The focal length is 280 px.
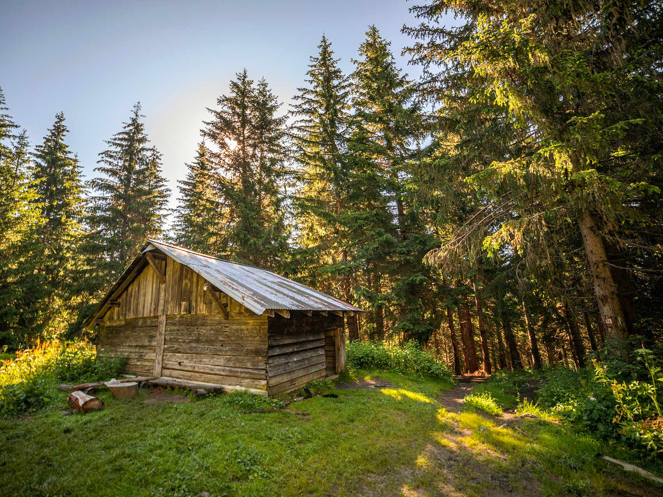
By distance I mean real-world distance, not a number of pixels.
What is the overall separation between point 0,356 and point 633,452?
22.2 m

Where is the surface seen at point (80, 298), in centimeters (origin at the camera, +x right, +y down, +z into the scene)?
(-1787, 359, 1911)

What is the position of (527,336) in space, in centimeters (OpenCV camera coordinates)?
(1707, 775, 2520)

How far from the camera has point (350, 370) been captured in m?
13.1

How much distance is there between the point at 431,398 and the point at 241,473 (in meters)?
7.40

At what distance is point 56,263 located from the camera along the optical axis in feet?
60.1

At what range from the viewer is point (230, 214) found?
796 inches

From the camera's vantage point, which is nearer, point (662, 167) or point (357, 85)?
point (662, 167)

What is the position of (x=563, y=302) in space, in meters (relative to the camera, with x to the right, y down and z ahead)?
(8.71, 2.04, 10.90)

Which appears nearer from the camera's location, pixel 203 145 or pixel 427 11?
pixel 427 11

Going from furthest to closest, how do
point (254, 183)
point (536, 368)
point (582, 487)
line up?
point (254, 183), point (536, 368), point (582, 487)

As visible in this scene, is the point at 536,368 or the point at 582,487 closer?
the point at 582,487

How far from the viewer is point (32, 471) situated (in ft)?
13.6

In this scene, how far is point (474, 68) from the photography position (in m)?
8.39

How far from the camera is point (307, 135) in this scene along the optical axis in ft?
69.1

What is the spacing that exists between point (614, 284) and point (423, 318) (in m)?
9.12

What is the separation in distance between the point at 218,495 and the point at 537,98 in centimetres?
1084

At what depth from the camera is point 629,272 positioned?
1030 cm

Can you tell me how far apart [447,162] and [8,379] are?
16.3 m

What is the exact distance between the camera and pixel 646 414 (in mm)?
5416

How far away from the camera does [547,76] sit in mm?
8376

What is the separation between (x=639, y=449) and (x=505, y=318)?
13.0m

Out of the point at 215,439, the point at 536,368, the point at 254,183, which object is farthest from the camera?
the point at 254,183
